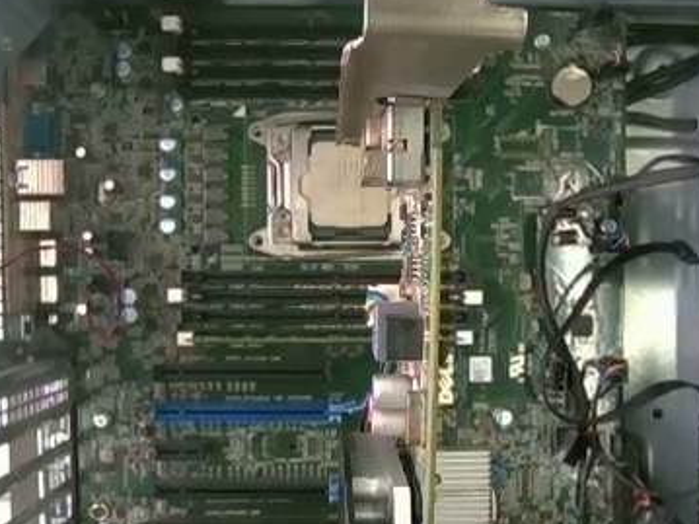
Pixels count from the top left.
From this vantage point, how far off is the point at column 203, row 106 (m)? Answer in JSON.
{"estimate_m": 0.399}
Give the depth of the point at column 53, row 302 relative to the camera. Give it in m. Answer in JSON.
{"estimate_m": 0.388}
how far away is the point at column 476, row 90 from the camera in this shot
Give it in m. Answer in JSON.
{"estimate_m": 0.401}
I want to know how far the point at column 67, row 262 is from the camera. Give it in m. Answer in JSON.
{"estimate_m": 0.393}
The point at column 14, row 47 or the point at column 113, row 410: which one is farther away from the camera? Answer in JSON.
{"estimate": "point at column 113, row 410"}
